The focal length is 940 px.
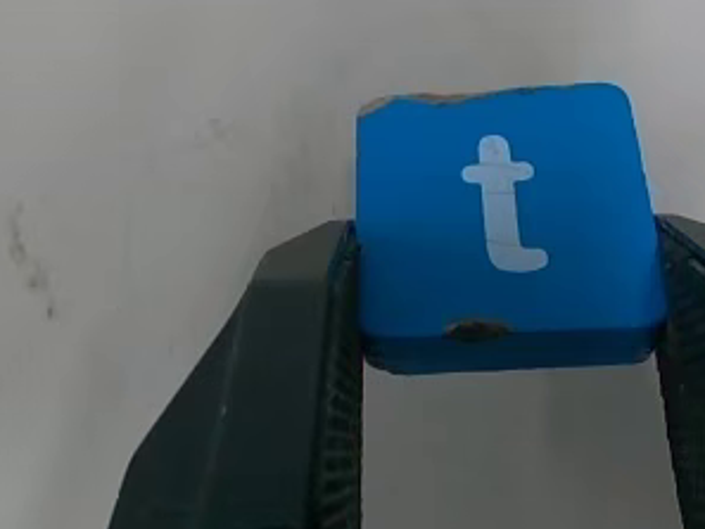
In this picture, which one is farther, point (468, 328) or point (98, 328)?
point (98, 328)

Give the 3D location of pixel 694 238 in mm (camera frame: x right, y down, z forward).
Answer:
(32, -2, 86)

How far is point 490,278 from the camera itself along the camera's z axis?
9.2 cm

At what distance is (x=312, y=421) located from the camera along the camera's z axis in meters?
0.068

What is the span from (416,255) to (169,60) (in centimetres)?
7.4

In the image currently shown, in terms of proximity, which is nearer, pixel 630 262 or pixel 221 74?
pixel 630 262

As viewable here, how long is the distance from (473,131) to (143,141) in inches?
2.56

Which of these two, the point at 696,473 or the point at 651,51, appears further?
the point at 651,51

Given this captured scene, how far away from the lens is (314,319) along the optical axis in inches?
2.97

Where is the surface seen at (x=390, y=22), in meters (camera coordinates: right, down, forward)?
(0.006, -0.039, 0.149)

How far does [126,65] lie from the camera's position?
0.151m

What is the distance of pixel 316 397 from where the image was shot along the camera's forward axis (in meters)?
0.069

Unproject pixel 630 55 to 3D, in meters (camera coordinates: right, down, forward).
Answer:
(0.044, -0.033, 0.142)

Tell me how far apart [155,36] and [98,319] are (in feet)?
0.157

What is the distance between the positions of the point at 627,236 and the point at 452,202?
18 mm

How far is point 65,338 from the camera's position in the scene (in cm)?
13.6

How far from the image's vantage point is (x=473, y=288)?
0.091 meters

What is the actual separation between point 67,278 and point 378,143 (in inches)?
2.36

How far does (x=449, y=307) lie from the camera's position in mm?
91

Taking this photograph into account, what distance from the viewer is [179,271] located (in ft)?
0.451

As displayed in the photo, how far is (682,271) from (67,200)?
9.4cm
